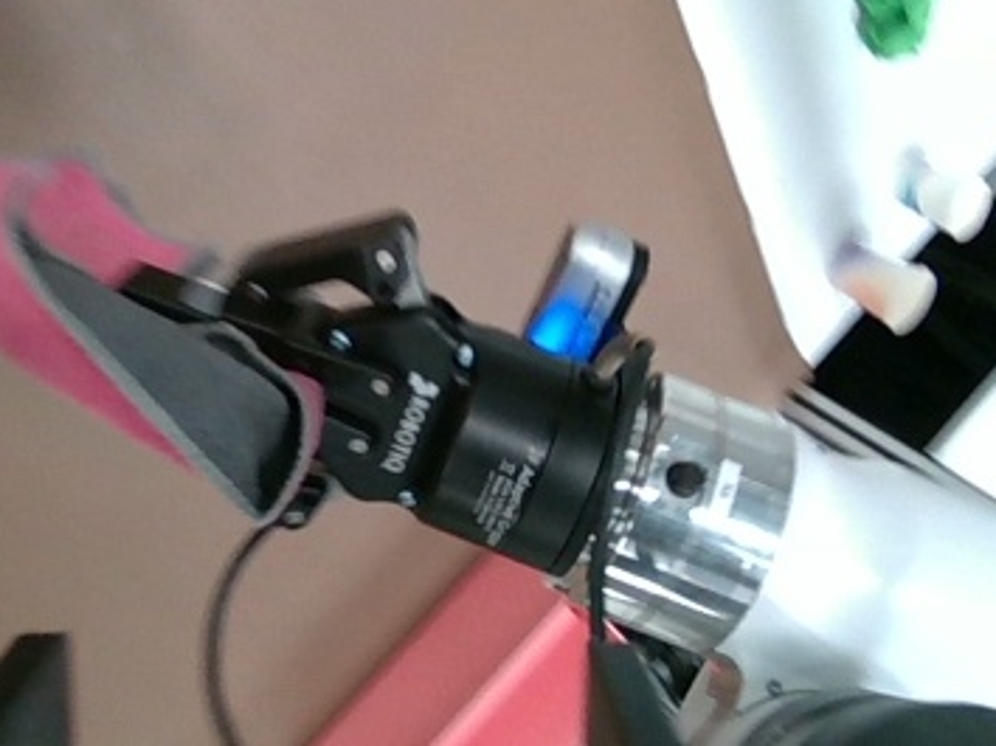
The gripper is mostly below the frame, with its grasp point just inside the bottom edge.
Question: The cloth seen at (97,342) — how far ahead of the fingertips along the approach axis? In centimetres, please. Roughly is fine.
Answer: Roughly 15 cm.

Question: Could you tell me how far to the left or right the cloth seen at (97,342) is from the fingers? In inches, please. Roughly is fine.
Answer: 3 in to the left.

